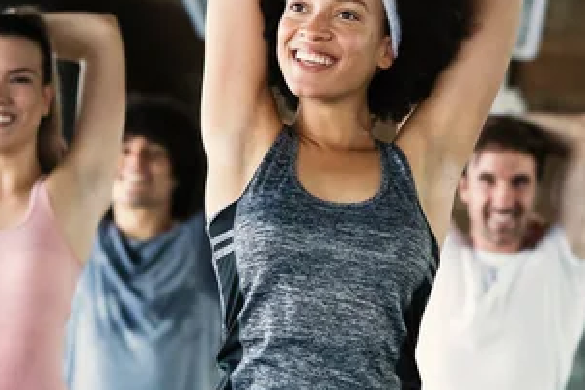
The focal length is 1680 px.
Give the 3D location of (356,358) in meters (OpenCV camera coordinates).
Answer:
(0.07, 0.19, 1.97)

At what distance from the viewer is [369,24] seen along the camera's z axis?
2.23 meters

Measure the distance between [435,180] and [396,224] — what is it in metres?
0.14

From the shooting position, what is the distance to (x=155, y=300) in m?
3.82

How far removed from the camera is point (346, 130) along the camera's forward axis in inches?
87.4

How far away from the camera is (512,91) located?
839cm

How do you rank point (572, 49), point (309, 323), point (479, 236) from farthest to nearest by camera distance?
1. point (572, 49)
2. point (479, 236)
3. point (309, 323)

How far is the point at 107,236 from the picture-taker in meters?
3.94

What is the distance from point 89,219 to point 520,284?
96cm

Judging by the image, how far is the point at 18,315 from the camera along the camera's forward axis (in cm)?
290

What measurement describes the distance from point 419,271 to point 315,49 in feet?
1.09

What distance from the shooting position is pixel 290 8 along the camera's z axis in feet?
7.21

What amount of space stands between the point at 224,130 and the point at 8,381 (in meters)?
0.92

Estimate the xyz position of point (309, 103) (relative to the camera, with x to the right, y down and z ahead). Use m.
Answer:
(0.02, -0.12, 2.22)

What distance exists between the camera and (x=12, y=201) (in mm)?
3040

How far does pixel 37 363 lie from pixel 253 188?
98 centimetres

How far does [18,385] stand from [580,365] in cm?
413

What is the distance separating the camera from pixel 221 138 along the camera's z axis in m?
2.13

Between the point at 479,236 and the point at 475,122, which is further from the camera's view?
the point at 479,236

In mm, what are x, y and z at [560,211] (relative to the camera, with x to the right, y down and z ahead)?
(590, 36, 3686)

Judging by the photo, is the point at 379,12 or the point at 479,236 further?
the point at 479,236

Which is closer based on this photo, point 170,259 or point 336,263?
point 336,263

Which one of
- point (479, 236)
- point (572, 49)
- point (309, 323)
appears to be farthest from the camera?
point (572, 49)
